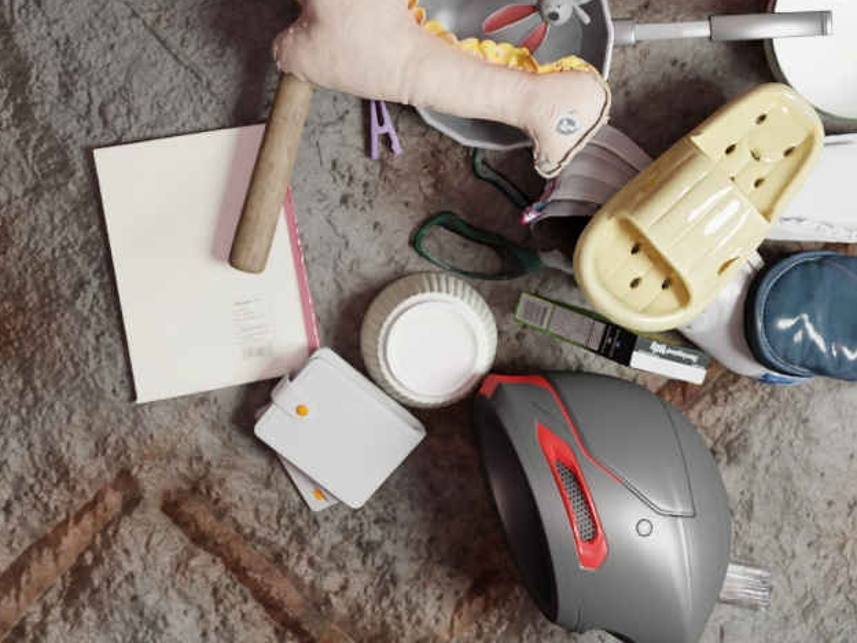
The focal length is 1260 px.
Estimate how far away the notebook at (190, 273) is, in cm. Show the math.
Edge pixels: (183, 134), (229, 388)
Physical size across the line of sight ≈ 21.0 cm
Size in the image = √((229 − 183)² + (388 − 134)²) = 258 px
Depth = focal length × physical size ÷ size in the image = 1260 × 21.0 ÷ 258 = 102.6 cm
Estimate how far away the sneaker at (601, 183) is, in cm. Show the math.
Edge pixels: (536, 202), (777, 376)
Physical size across the line of sight ≈ 24.1 cm
Size in the image = √((777 − 536)² + (376 − 202)²) = 297 px
Depth = focal length × physical size ÷ size in the image = 1260 × 24.1 ÷ 297 = 102.2 cm
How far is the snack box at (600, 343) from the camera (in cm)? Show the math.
Edge pixels: (516, 306), (706, 374)
Physical size across the line of sight ≈ 16.0 cm
Size in the image = √((706 − 516)² + (374 − 306)²) = 202 px
Depth = focal length × physical size ÷ size in the image = 1260 × 16.0 ÷ 202 = 99.8 cm
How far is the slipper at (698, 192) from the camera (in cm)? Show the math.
Edge pixels: (597, 311), (807, 102)
Physical size across the line of sight ≈ 22.7 cm
Size in the image = √((807 − 597)² + (311 − 102)²) = 296 px
Depth = focal length × physical size ÷ size in the image = 1260 × 22.7 ÷ 296 = 96.6 cm
